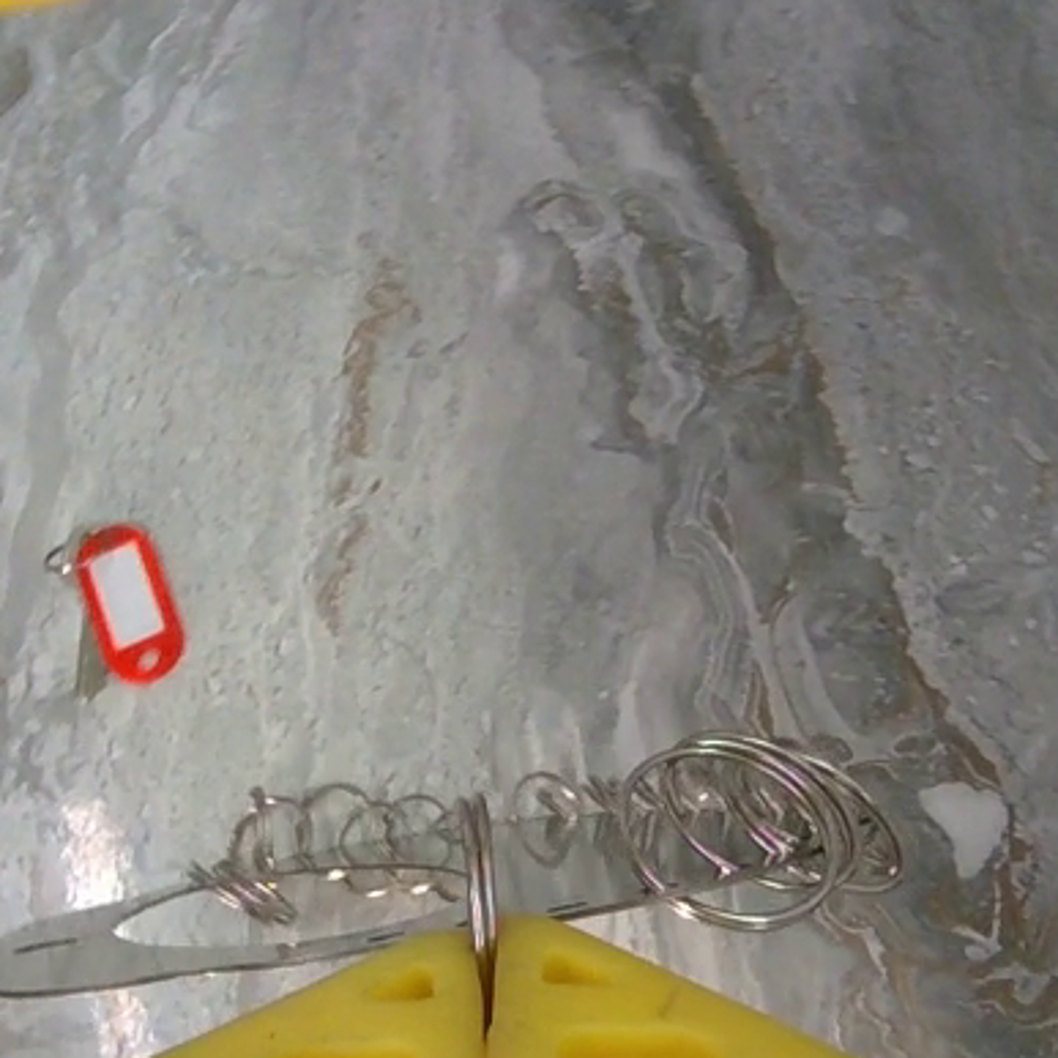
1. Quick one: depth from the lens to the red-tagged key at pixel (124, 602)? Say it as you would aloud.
thirty centimetres
